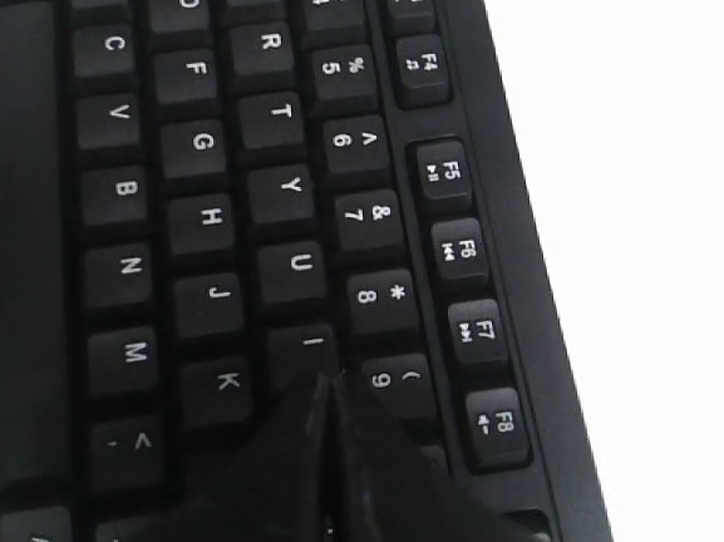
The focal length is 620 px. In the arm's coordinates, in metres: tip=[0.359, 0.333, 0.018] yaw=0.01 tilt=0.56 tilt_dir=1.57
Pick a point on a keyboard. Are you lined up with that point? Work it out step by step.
Keyboard: at (198, 226)
Going straight down, the gripper lands at: (327, 447)
Gap right in the image ≈ -0.031 m
Gap up in the image ≈ 0.048 m
Image right, in the arm's axes = (cos(yaw), sin(yaw)) = (cos(0.01), sin(0.01)) = (1.000, 0.010)
Image up, in the arm's axes = (-sin(yaw), cos(yaw)) = (-0.010, 1.000)
Move = gap right · image right + gap up · image up = -0.031 · (1.000, 0.010) + 0.048 · (-0.010, 1.000) = (-0.031, 0.048) m
Goal = tip + move = (0.359, 0.333) + (-0.031, 0.048) = (0.328, 0.381) m
Length of the move = √((-0.031)² + 0.048²) = 0.057 m
Lined up (within 0.02 m)? 0.057 ≥ 0.02, so no
